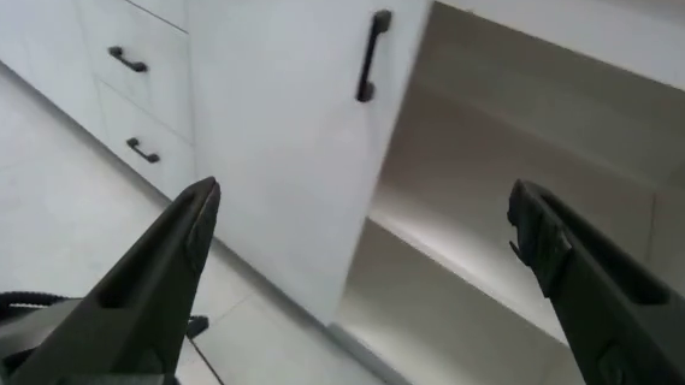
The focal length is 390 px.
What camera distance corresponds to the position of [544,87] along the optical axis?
29.77 inches

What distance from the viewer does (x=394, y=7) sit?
1.333 feet

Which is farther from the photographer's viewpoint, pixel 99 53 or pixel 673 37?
pixel 99 53

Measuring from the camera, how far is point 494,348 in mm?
719

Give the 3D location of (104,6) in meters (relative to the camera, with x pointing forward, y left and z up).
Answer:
(0.742, 0.454, 0.354)

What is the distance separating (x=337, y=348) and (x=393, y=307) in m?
0.162

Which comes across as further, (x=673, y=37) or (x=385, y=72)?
(x=385, y=72)

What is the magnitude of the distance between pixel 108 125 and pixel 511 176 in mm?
943

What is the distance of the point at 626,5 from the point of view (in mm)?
289

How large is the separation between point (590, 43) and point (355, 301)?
1.907 feet

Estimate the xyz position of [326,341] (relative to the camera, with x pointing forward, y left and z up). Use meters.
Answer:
(0.829, 0.035, -0.317)

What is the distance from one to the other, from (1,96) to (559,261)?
178.1 centimetres

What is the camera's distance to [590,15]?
30.6 centimetres

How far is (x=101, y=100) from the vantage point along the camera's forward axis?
0.938 metres

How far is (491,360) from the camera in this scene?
2.297 ft

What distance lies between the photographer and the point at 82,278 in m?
0.866

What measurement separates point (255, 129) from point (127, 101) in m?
0.409

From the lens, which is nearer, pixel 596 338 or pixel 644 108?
pixel 596 338

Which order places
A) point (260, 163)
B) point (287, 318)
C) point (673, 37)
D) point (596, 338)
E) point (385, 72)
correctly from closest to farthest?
point (596, 338) < point (673, 37) < point (385, 72) < point (260, 163) < point (287, 318)

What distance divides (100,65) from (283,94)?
0.546 m

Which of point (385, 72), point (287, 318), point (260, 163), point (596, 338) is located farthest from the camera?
point (287, 318)

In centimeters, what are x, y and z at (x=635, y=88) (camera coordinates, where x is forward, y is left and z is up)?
(67.5, -50.4, 18.0)

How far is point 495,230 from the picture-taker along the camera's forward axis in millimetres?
572
